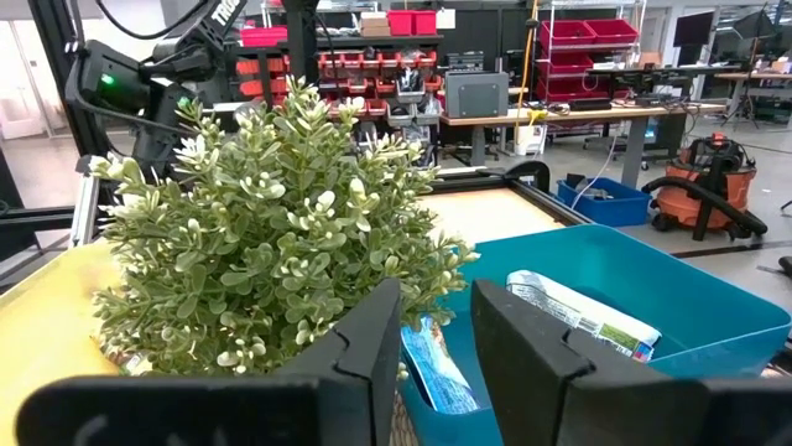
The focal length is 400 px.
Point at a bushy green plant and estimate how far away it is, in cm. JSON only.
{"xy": [251, 254], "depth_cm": 16.0}
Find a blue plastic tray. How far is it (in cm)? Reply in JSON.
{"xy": [724, 328], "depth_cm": 29.8}
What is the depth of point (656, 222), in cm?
234.3
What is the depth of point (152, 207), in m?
0.156
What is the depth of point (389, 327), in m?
0.077
